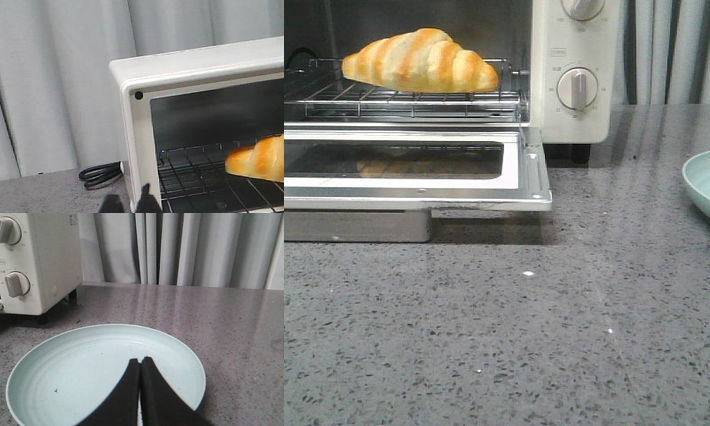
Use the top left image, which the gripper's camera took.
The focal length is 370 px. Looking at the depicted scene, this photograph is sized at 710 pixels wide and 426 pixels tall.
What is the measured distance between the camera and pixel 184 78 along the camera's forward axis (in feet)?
1.110

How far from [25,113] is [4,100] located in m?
0.040

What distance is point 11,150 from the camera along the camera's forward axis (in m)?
0.666

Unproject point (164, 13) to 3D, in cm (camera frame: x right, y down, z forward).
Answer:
(3.9, -16.1, 65.4)

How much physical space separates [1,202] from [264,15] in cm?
54.2

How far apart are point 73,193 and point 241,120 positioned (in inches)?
11.01

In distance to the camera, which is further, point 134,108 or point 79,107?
point 79,107

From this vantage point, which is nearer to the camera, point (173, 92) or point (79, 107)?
point (173, 92)

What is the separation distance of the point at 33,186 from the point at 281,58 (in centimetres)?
45.4

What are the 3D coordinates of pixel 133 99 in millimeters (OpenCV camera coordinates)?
(-8, -7, 340)

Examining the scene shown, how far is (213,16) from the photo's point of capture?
2.317 feet

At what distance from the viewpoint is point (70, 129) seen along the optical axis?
692 mm

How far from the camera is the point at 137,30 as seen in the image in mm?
686

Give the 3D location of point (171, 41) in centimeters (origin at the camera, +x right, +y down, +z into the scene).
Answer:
(5.2, -11.4, 66.3)

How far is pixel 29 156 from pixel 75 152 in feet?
0.281

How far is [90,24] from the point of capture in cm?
65.3

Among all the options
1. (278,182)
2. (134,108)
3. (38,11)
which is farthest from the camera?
(38,11)

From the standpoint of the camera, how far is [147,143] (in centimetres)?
34.6

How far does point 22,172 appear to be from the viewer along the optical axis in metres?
0.673

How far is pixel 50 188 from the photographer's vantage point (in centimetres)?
61.2

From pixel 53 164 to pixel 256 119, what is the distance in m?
0.367

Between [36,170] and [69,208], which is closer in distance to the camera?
[69,208]

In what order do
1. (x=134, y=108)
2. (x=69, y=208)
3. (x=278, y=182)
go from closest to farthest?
(x=134, y=108) → (x=278, y=182) → (x=69, y=208)
